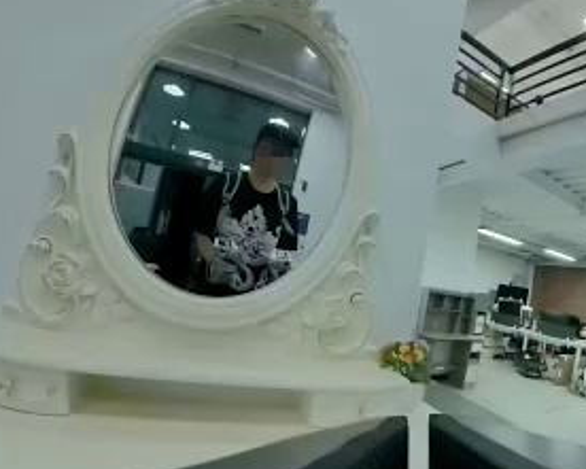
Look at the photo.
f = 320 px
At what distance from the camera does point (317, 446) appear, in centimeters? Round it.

9 centimeters

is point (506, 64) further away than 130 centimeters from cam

yes

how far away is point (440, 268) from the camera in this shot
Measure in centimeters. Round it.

400 centimeters

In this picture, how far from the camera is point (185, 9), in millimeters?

577 millimeters

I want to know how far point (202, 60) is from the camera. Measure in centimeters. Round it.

64 centimeters

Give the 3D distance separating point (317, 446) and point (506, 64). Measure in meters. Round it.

3.92 meters

